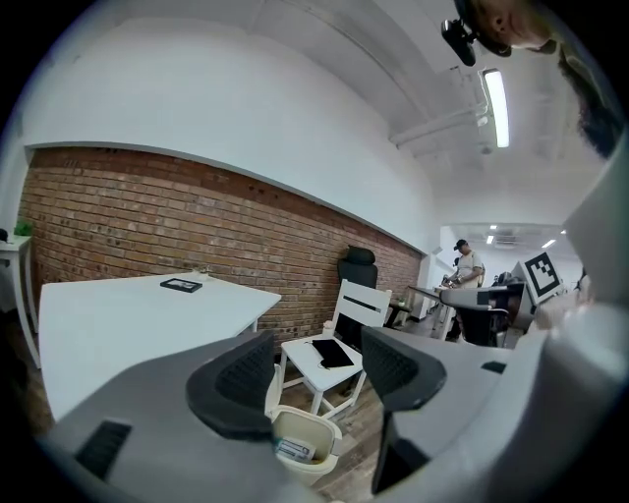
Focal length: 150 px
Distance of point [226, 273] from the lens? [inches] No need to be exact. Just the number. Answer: 34
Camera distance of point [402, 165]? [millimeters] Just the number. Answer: 1759
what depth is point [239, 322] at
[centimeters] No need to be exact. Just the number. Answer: 38
